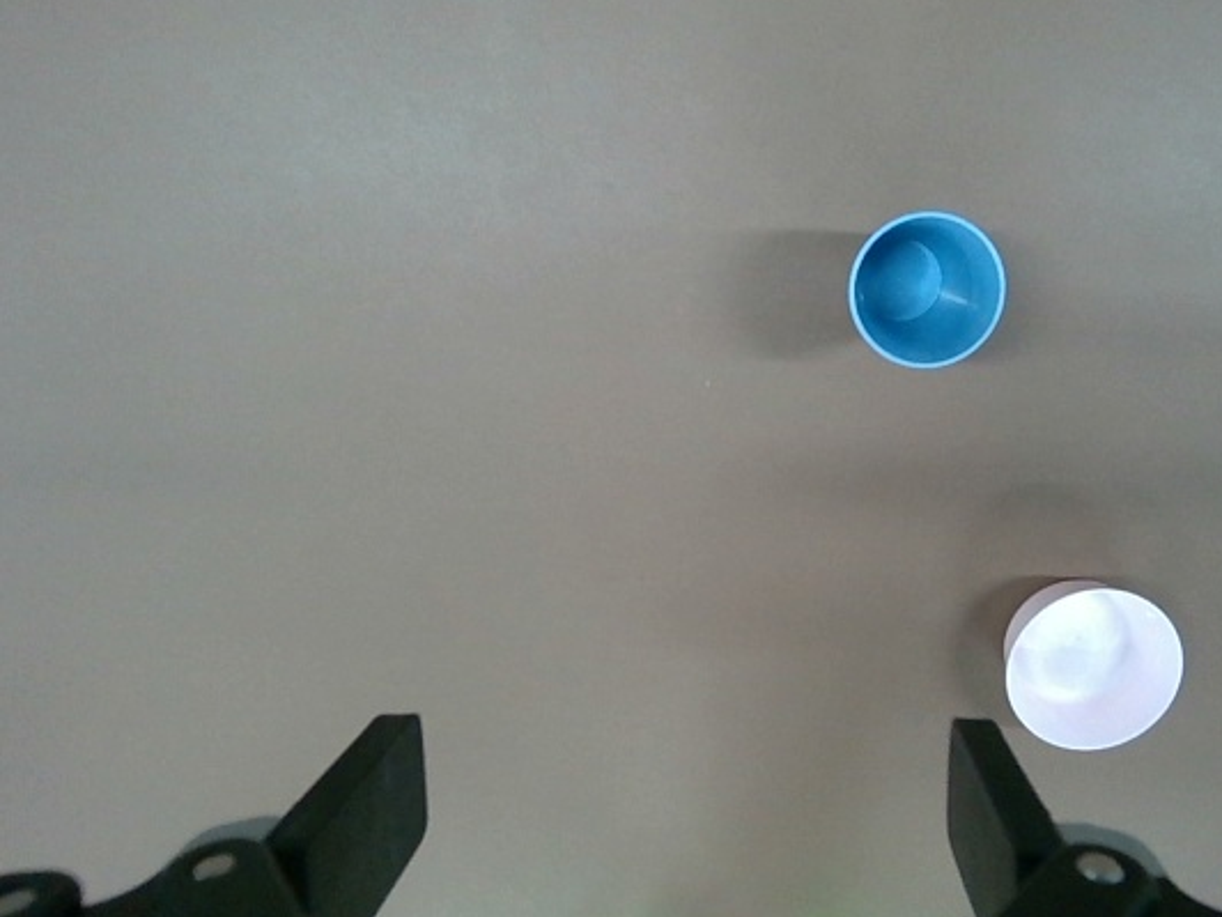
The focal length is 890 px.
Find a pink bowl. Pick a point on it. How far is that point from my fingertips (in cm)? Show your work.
Where the fingertips would meet: at (686, 771), depth: about 16.4 cm
Pink bowl: at (1094, 667), depth: about 63.1 cm
Ahead = object depth - fingertip depth = 63.1 - 16.4 = 46.7 cm
Right of the fingertips: about 26.1 cm
Down from the fingertips: about 10.3 cm
Distance = sqrt(ahead^2 + right^2 + down^2) = sqrt(46.7^2 + 26.1^2 + 10.3^2) = 54.5 cm
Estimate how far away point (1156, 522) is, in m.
0.617
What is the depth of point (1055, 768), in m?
0.660
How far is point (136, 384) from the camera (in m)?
0.596
